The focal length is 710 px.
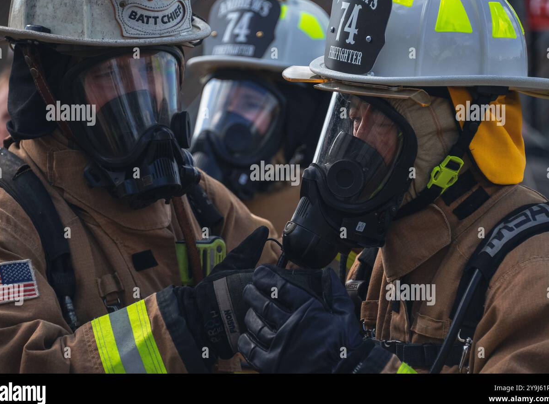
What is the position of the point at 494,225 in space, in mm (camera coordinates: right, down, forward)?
(683, 74, 2192)

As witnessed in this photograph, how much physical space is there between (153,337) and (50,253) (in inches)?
19.7

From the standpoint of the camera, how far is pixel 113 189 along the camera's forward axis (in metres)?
2.64

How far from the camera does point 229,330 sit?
2.28 meters

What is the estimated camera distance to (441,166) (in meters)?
2.24

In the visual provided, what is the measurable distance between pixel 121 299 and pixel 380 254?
969 mm

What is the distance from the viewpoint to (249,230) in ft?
10.4

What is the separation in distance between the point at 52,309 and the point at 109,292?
242 millimetres

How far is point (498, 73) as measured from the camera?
2.24 m

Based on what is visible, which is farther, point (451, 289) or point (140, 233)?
point (140, 233)

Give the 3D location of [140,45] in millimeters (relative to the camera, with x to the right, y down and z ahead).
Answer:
(-499, -578, 2612)

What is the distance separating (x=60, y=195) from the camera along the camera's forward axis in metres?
2.60

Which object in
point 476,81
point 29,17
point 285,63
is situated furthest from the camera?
point 285,63

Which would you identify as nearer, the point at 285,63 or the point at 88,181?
the point at 88,181

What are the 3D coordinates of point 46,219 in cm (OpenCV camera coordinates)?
(-80, 6, 247)

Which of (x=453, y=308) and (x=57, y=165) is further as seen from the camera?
(x=57, y=165)

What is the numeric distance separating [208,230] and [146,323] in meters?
0.82

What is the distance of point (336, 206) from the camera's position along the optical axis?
228cm

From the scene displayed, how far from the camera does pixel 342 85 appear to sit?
2320 mm

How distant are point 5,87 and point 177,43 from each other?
2.72m

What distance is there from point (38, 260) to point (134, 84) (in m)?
0.73

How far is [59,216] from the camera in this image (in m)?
2.54

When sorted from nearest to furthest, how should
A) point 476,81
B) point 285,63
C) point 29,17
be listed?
point 476,81, point 29,17, point 285,63
